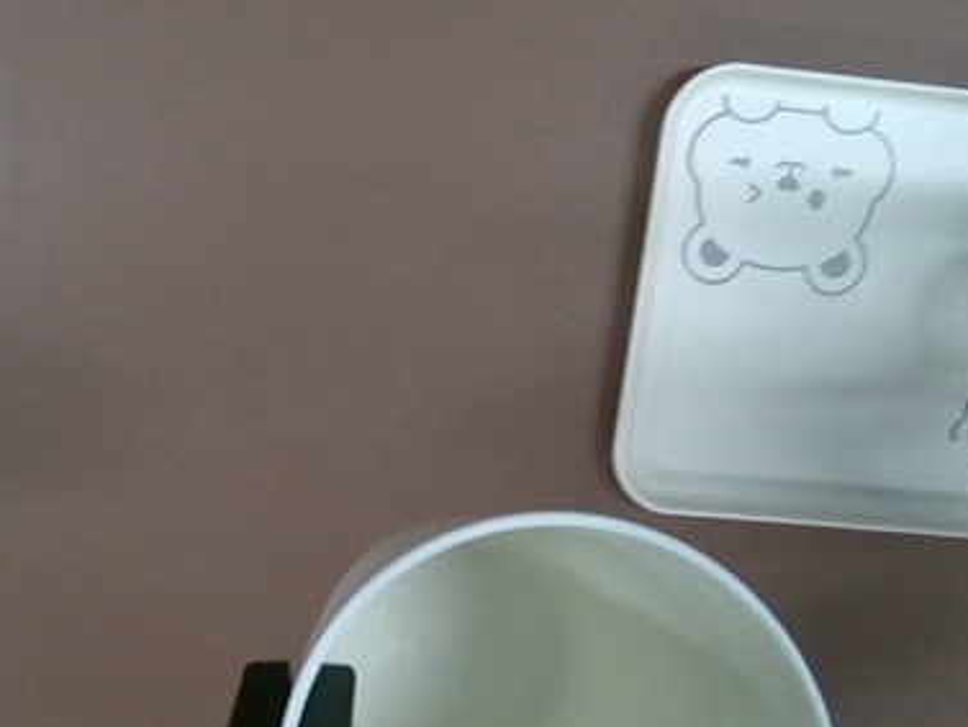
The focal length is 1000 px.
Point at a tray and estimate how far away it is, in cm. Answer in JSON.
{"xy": [815, 378], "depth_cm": 50.2}
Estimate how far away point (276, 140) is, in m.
0.473
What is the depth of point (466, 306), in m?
0.492
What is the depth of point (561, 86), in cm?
47.2
